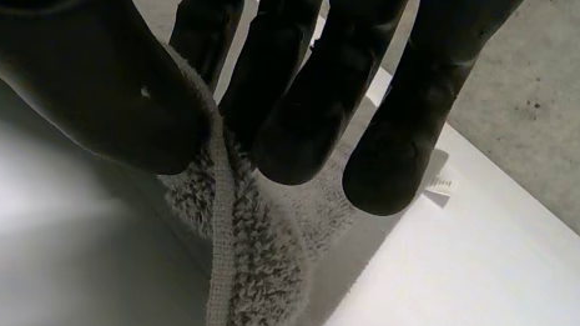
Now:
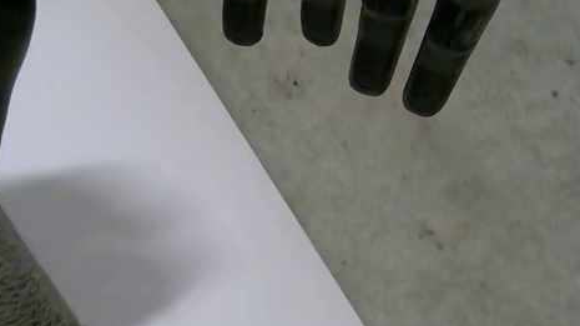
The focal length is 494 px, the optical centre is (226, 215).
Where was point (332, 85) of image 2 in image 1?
[577, 98]
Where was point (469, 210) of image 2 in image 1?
out of view
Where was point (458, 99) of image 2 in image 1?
out of view
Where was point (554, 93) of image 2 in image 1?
out of view
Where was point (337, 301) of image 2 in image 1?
out of view
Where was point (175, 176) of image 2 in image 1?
[482, 203]
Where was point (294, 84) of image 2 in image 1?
[536, 106]
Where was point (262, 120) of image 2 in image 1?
[510, 145]
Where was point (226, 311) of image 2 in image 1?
[571, 299]
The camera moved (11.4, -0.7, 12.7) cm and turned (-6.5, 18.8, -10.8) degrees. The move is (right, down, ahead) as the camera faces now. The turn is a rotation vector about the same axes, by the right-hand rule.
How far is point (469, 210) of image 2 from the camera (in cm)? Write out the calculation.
In image 1: out of view, so can't triangulate
Depth by eye ≈ 46.8 cm
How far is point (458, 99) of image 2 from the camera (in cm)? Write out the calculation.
In image 1: out of view, so can't triangulate
Depth by eye ≈ 45.3 cm
